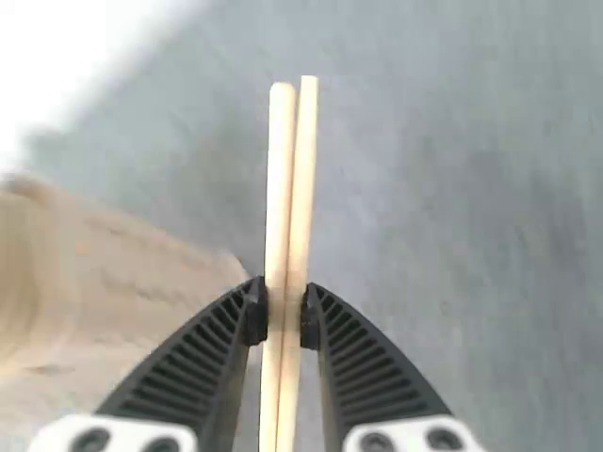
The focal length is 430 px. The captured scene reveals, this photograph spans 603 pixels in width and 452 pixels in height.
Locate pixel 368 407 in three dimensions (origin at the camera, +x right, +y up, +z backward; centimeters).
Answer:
(1.4, -3.6, -8.3)

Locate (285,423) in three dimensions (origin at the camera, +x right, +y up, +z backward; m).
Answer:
(-0.004, -0.065, -0.138)

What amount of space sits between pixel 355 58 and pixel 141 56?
0.756 feet

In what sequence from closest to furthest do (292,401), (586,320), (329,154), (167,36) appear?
(292,401), (586,320), (329,154), (167,36)

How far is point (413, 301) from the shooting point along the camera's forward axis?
0.26 meters

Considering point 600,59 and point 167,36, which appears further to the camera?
point 167,36

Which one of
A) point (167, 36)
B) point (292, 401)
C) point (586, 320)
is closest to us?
point (292, 401)

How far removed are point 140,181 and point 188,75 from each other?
109 millimetres

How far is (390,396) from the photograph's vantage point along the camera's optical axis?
0.09 metres

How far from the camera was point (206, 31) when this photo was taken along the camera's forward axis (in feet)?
1.33

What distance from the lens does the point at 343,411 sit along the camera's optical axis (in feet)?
0.27

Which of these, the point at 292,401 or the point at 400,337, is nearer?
the point at 292,401

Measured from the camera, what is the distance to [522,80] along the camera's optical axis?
0.27 m

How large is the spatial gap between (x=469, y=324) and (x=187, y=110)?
0.29m

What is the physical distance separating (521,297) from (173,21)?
1.290ft

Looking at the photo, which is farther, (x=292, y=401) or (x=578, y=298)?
(x=578, y=298)

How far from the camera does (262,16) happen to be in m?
0.38

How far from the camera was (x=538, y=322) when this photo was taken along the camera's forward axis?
0.756ft

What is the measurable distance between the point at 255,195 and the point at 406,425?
269 mm

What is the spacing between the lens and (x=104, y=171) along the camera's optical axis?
41.7 centimetres

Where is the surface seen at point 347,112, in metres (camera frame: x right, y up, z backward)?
(0.037, 0.081, -0.317)

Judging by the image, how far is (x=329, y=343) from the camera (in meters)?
0.10

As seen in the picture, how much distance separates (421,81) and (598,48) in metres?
0.10
